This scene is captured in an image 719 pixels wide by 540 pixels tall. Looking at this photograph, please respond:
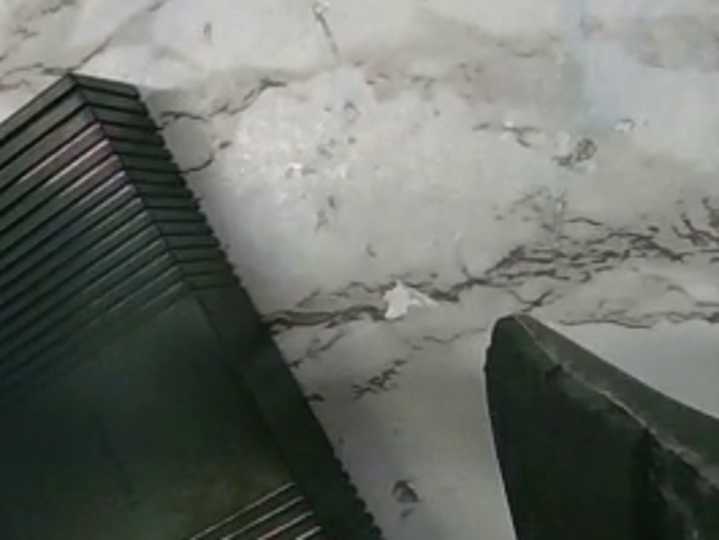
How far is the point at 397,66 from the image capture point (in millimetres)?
213

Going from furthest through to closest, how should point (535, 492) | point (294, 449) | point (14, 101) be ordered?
point (14, 101), point (294, 449), point (535, 492)

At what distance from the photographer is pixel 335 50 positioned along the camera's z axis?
21.6 centimetres

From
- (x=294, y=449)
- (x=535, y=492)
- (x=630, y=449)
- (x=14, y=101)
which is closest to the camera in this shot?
(x=630, y=449)

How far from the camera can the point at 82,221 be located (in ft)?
0.661

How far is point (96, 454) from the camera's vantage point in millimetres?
202

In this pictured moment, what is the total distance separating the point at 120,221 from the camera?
7.84 inches

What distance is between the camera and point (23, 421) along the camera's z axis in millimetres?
207

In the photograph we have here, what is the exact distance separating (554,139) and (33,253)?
0.103 m

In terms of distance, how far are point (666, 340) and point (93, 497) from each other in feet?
0.363

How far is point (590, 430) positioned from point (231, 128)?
0.129 m

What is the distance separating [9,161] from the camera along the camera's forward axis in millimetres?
206

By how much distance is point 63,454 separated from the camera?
0.671ft

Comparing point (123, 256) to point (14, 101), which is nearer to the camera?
point (123, 256)

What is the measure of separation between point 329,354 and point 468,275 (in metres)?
0.032

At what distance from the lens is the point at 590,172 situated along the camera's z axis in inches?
8.06

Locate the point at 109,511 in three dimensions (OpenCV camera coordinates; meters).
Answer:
(-0.048, 0.046, 0.202)

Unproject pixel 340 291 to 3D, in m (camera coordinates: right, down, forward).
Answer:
(-0.004, 0.004, 0.218)

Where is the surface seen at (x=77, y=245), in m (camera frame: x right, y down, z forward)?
(-0.055, -0.005, 0.202)

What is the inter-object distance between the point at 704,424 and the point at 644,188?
101mm

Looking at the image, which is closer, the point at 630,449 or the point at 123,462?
the point at 630,449
